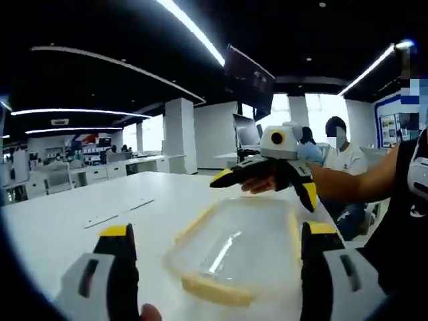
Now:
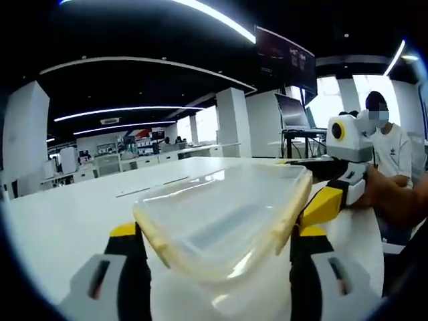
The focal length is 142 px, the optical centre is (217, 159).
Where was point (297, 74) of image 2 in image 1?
[256, 95]
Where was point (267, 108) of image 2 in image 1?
[214, 121]
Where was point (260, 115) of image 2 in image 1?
[206, 127]
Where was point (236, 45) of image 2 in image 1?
[198, 57]
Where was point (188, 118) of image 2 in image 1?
[134, 125]
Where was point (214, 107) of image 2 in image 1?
[161, 116]
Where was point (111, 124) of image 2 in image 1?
[60, 126]
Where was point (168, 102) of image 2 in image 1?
[118, 107]
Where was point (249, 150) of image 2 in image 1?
[194, 163]
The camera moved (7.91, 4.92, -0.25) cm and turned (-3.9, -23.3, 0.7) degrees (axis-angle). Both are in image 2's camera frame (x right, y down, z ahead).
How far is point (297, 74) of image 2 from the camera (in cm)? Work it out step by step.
In image 1: (256, 95)
Lens distortion: too large to triangulate
Estimated depth ~ 73.8 cm
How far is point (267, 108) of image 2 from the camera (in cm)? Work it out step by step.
In image 1: (214, 121)
Lens distortion: too large to triangulate
Estimated depth ~ 442.4 cm
